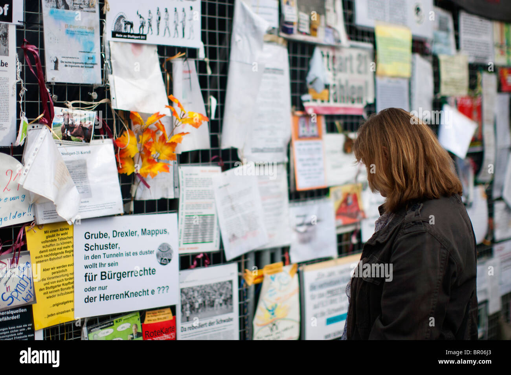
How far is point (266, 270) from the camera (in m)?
1.90
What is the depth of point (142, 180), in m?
1.55
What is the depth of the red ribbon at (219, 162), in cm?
176.6
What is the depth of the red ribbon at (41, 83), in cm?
132.8
